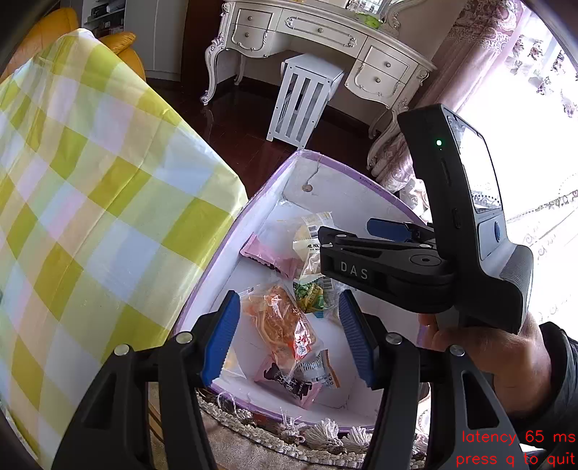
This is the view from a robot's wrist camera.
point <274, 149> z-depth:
116.4 centimeters
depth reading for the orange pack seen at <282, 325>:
25.2 centimeters
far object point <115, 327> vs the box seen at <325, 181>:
The box seen at <325, 181>
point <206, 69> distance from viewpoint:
106.2 centimeters
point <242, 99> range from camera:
136.9 centimeters
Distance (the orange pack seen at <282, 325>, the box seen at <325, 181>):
22.5 centimeters
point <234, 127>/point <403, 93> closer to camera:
Point <403, 93>
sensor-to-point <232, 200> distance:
20.2 centimeters
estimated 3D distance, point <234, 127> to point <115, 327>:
130.3 centimeters
